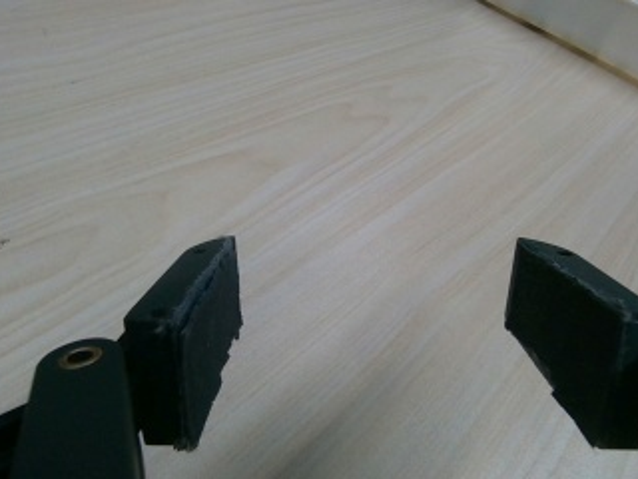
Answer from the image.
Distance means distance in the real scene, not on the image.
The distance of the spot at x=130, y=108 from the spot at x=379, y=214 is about 13.3 cm.
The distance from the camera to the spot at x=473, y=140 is 25.0 cm.
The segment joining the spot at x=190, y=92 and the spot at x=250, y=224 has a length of 9.6 cm.
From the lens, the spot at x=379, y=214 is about 19.8 cm away.
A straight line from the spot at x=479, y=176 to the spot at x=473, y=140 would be 3.2 cm long.
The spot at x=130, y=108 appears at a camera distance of 21.5 cm.
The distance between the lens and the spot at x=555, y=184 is 23.7 cm.
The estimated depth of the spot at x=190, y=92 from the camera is 23.2 cm.
